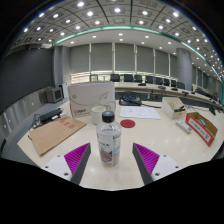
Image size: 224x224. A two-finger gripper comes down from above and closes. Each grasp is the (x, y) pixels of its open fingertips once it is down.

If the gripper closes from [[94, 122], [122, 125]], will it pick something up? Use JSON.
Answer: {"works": true}

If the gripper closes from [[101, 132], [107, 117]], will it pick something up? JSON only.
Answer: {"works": true}

